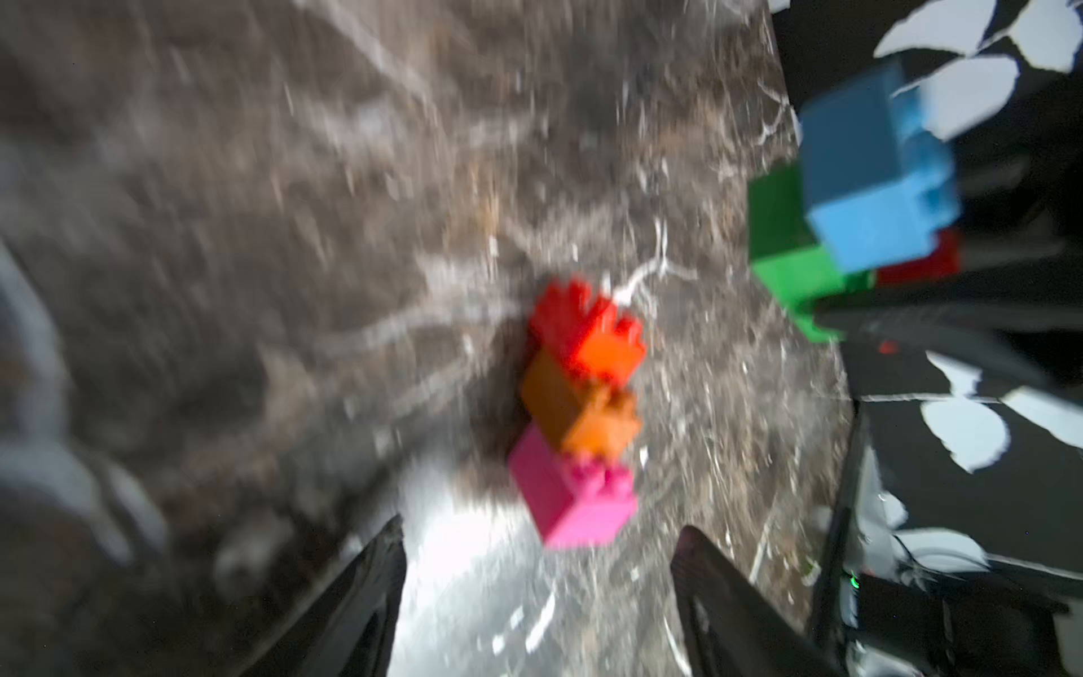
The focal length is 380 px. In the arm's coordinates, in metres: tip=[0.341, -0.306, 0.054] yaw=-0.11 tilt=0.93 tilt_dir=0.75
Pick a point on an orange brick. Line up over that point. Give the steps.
Orange brick: at (588, 421)
Spot straight below the gripper: (454, 512)
Error right in the picture ≈ 0.027 m
Error up in the picture ≈ 0.026 m
Picture right, in the arm's axes = (cos(yaw), sin(yaw)) = (cos(-0.11), sin(-0.11)) = (0.994, -0.110)
Picture up, in the arm's axes = (-sin(yaw), cos(yaw)) = (0.110, 0.994)
Move = error right × picture right + error up × picture up = 0.027 × (0.994, -0.110) + 0.026 × (0.110, 0.994) = (0.030, 0.023) m
Goal = tip + move = (0.341, -0.306) + (0.030, 0.023) = (0.371, -0.283) m
Length of the move = √(0.030² + 0.023²) = 0.038 m
Lined up already (within 0.02 m)? 0.038 ≥ 0.02, so no
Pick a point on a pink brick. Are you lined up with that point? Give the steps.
Pink brick: at (581, 497)
Spot straight below the gripper: (454, 512)
Error right in the picture ≈ 0.021 m
Error up in the picture ≈ 0.006 m
Picture right, in the arm's axes = (cos(yaw), sin(yaw)) = (cos(-0.11), sin(-0.11)) = (0.994, -0.110)
Picture up, in the arm's axes = (-sin(yaw), cos(yaw)) = (0.110, 0.994)
Move = error right × picture right + error up × picture up = 0.021 × (0.994, -0.110) + 0.006 × (0.110, 0.994) = (0.022, 0.004) m
Goal = tip + move = (0.341, -0.306) + (0.022, 0.004) = (0.363, -0.302) m
Length of the move = √(0.022² + 0.004²) = 0.022 m
Lined up (within 0.02 m)? 0.022 ≥ 0.02, so no
